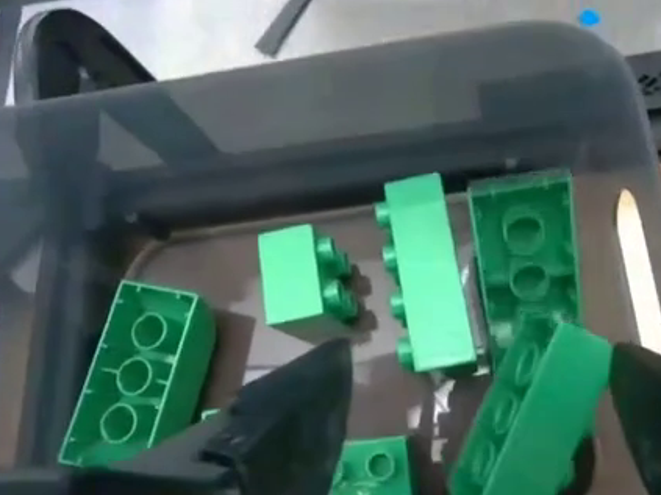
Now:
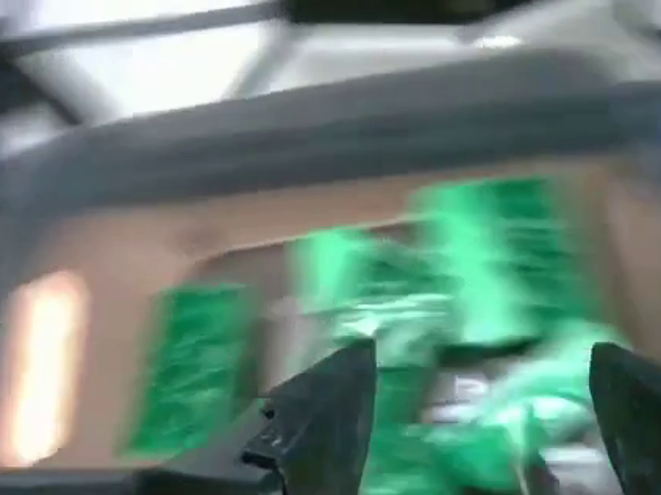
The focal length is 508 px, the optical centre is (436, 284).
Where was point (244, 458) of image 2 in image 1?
on the gripper
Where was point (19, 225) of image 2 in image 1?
[104, 257]
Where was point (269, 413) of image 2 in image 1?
on the gripper
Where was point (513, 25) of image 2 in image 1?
out of view
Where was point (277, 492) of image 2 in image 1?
on the gripper
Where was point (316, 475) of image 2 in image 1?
on the gripper
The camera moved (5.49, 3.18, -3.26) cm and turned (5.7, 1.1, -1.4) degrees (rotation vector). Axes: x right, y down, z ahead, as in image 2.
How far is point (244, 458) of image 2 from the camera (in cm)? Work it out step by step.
In image 1: it moves with the camera, so can't triangulate
Depth by eye ≈ 6.1 cm
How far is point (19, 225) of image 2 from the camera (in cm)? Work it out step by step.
In image 1: (104, 257)
Lens distortion: too large to triangulate
Depth by eye ≈ 22.4 cm
